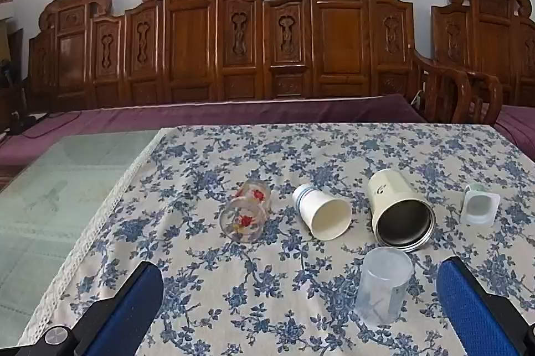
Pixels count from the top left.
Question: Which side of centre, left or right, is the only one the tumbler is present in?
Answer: right

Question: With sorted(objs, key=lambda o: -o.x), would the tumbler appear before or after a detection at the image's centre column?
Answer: before

